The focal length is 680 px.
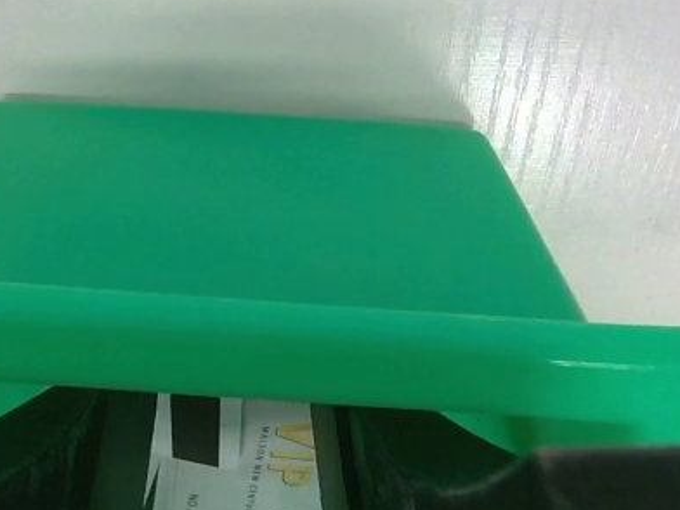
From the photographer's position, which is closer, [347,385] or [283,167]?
[347,385]

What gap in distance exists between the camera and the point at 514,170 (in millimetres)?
149

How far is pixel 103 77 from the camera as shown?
0.132 meters

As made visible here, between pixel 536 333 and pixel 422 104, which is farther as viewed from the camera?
pixel 422 104

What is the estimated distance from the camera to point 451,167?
12.4 centimetres

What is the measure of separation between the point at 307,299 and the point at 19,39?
0.284ft

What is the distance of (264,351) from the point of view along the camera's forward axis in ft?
0.229

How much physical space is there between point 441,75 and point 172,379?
0.090 meters

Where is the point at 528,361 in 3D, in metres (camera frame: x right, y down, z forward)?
(0.019, 0.011, 0.072)

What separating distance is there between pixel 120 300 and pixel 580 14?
0.346 ft

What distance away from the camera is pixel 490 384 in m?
0.073

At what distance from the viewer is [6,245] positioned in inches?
3.40

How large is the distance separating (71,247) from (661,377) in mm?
71

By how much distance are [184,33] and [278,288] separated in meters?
0.067

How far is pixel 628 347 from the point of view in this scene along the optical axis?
0.245 ft

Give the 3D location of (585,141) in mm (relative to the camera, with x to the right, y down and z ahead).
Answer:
(50, -24, 147)

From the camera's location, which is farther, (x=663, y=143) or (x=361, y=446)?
(x=663, y=143)

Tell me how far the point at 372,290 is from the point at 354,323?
0.017 meters

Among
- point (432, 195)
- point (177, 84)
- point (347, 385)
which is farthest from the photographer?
point (177, 84)

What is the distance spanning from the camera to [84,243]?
0.088 metres

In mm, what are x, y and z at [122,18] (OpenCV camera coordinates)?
(-42, -45, 126)

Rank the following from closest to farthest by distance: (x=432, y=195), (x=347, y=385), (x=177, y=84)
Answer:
(x=347, y=385) → (x=432, y=195) → (x=177, y=84)

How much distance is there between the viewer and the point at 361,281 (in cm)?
8.9
